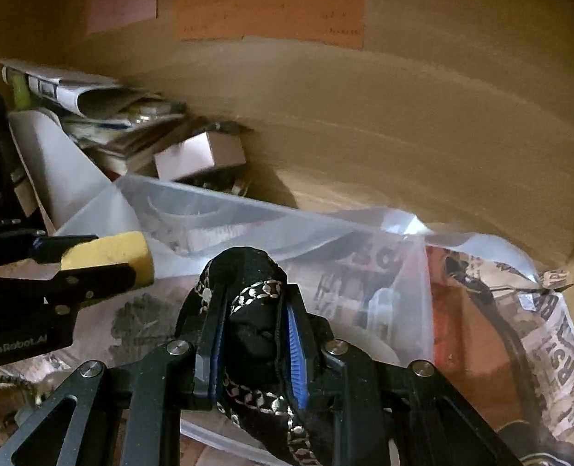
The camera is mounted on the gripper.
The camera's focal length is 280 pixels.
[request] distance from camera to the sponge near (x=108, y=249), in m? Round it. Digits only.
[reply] 0.16
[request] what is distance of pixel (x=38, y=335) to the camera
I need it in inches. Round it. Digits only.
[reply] 3
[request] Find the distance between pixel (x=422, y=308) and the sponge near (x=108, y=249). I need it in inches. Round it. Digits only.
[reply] 8
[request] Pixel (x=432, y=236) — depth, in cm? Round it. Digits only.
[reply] 28
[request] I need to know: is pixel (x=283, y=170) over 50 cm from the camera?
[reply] No
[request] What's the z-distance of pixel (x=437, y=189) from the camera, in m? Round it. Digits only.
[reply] 0.26
